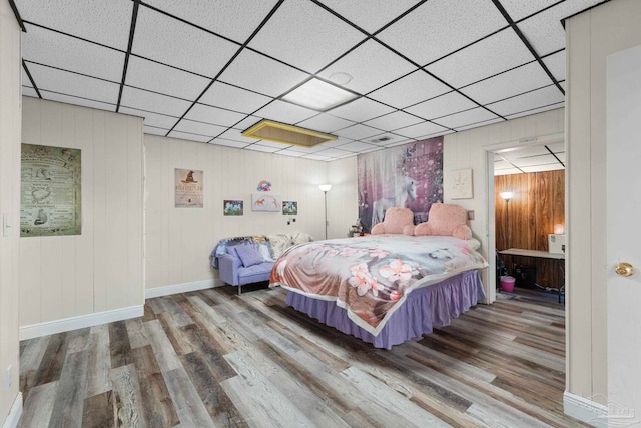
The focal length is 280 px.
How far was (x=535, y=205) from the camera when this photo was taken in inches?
220

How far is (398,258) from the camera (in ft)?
9.21

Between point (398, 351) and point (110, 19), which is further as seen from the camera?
point (398, 351)

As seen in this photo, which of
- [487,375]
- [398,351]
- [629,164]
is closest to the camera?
[629,164]

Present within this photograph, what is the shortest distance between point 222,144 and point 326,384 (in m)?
4.23

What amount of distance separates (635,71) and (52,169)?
492 centimetres

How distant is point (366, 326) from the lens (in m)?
2.53

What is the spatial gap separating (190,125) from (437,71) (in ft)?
10.5

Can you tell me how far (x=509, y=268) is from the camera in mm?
5469

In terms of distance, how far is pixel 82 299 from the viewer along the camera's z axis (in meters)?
3.29

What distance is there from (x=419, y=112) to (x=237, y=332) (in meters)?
3.30

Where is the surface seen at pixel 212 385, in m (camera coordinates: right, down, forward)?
(-0.81, 1.29, 2.13)

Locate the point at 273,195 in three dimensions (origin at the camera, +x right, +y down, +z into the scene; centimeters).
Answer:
(-95, -37, 576)

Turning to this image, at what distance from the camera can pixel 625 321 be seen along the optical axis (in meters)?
1.53

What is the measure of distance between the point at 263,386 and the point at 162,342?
139 cm

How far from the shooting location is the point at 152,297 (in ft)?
14.4

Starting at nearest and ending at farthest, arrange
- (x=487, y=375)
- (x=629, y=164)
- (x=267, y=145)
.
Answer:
(x=629, y=164) < (x=487, y=375) < (x=267, y=145)

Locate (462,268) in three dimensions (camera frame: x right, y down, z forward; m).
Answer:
(1.61, 0.62, 3.22)

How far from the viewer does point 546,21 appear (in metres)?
1.85

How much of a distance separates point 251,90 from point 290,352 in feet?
8.42

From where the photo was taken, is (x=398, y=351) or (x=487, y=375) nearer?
(x=487, y=375)

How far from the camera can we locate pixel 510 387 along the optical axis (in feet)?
6.81
